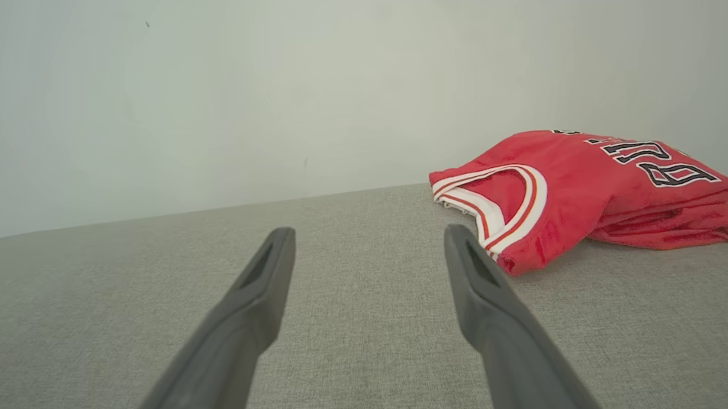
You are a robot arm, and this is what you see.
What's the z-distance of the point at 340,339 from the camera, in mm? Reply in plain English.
The camera is separated from the point at 340,339 by 255 mm.

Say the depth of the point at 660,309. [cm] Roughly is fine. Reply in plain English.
The camera sees the point at 660,309 at a depth of 24 cm.

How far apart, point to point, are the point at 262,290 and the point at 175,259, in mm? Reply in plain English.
The point at 175,259 lies at a distance from the point at 262,290 of about 341 mm.

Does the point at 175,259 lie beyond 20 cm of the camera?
yes

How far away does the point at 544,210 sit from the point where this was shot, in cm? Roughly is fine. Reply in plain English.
The distance from the camera to the point at 544,210 is 28 cm.

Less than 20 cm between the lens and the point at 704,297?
no

